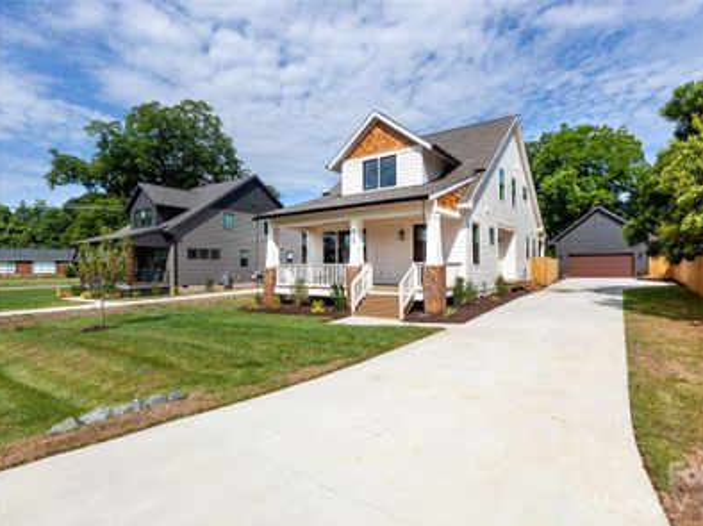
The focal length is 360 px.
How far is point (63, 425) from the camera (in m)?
4.09
